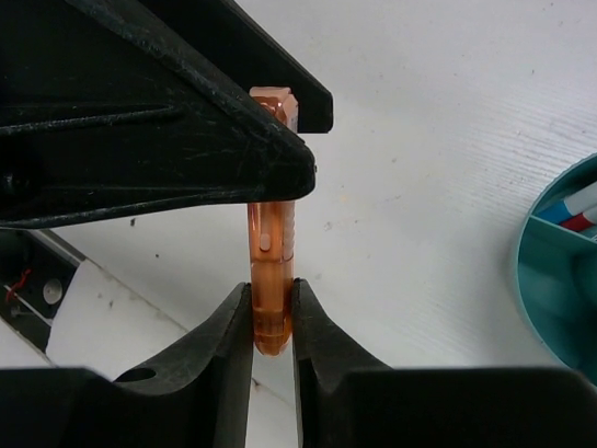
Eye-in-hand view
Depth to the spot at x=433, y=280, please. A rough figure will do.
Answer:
roughly 14 in
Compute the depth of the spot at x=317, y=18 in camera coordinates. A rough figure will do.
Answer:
roughly 17 in
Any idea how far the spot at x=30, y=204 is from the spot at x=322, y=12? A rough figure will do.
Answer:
roughly 16 in
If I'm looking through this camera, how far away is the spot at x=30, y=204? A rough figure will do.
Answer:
roughly 4 in
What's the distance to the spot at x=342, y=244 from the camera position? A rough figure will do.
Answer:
roughly 16 in
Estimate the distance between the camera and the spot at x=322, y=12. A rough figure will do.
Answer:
roughly 17 in
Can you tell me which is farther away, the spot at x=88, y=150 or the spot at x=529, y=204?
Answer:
the spot at x=529, y=204
